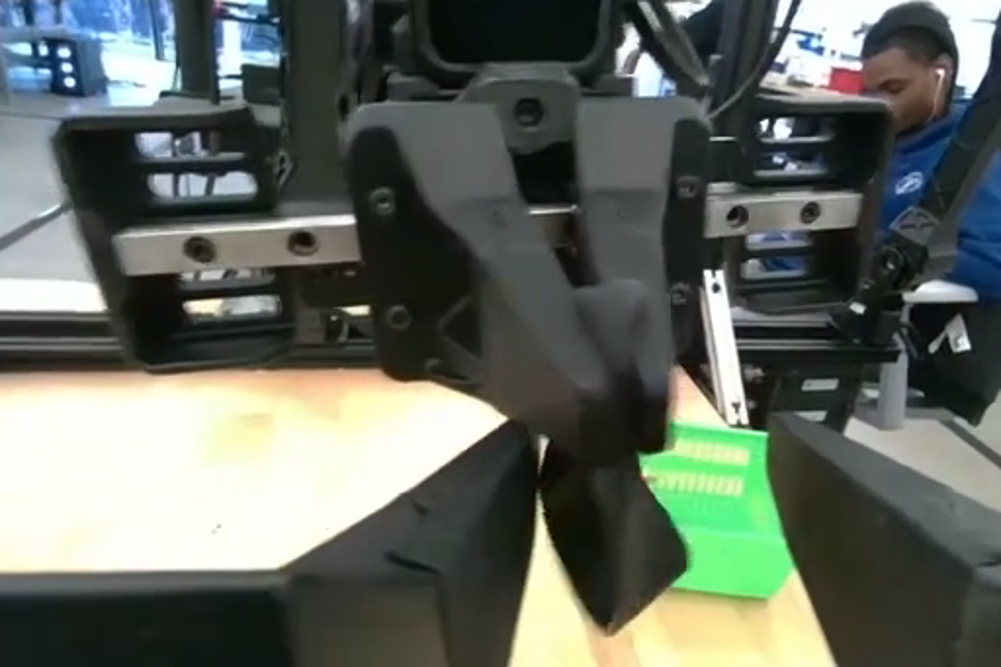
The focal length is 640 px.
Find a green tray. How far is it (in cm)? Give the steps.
Position in the image: (706, 476)
Endpoints: (698, 424), (734, 594)
Span in pixels = √((734 − 698)² + (594 − 424)²) = 174 px
Physical span ≈ 11.6 cm
Depth = focal length × physical span ÷ span in pixels = 640 × 11.6 ÷ 174 = 42.7 cm
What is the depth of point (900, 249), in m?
0.679
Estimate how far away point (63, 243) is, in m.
2.675
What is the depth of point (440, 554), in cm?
6.1
